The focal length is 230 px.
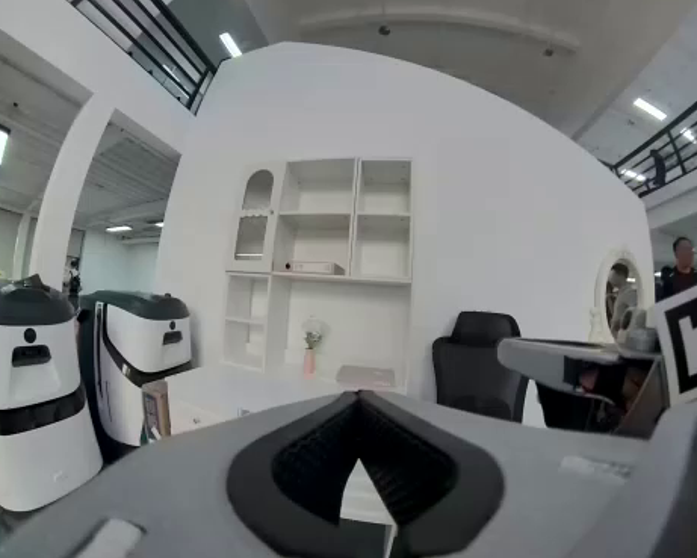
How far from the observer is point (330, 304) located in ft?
4.380

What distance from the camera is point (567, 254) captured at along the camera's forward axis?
109.2cm

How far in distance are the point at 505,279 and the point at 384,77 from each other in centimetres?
177.7

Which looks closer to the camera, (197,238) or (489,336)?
(489,336)

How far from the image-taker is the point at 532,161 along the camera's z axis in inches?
46.86

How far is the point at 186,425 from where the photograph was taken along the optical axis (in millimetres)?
771

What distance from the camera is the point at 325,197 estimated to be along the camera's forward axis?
141.4 cm

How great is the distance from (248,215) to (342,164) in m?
0.598

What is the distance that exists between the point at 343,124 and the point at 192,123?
166.8 cm

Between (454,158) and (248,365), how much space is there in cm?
176.0

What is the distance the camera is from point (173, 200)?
171.7 cm

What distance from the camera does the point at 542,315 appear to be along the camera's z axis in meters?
1.094

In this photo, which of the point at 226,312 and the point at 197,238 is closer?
the point at 226,312

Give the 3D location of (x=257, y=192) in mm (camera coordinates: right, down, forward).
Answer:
(-523, -493, 1225)

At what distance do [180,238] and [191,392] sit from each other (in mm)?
1372

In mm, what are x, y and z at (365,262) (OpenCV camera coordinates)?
(96, -97, 1320)

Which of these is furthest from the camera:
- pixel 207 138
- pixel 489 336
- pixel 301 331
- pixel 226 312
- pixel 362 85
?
pixel 207 138

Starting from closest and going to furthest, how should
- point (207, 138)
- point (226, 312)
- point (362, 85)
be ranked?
point (226, 312)
point (362, 85)
point (207, 138)

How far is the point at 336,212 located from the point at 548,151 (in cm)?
159.4

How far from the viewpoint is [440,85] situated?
1.381 metres

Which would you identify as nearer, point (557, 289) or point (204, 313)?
point (557, 289)

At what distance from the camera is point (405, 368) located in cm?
100.1

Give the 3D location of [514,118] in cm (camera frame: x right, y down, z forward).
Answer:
(122.6, -120.4, 124.6)
